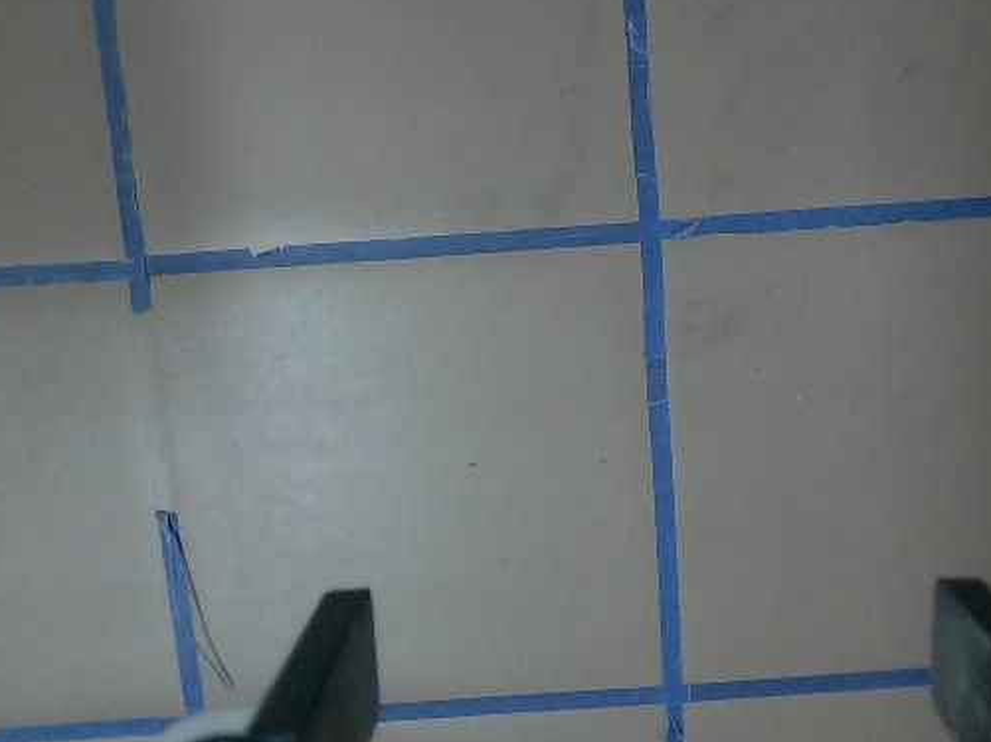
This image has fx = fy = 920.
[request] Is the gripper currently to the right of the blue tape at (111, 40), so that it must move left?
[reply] Yes.
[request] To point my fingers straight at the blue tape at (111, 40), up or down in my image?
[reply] Up.
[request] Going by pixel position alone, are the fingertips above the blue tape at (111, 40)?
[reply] No.
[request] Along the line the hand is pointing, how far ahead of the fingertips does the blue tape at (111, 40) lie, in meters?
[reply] 0.281 metres.
